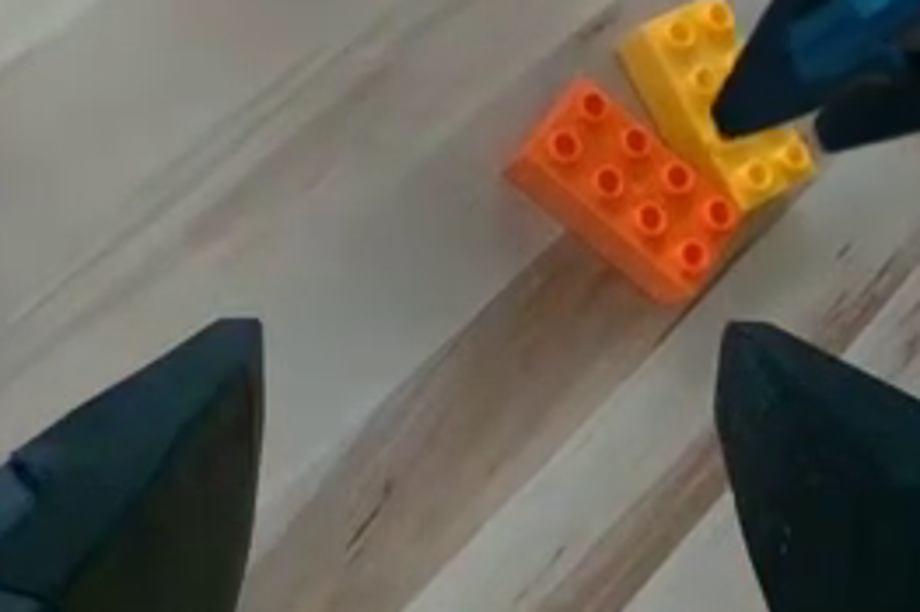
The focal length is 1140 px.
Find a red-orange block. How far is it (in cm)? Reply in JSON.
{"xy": [603, 176], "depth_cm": 32.3}
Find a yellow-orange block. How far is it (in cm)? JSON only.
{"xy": [683, 50], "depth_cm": 34.1}
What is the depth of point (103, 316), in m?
0.291
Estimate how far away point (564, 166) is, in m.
0.321
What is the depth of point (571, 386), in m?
0.325
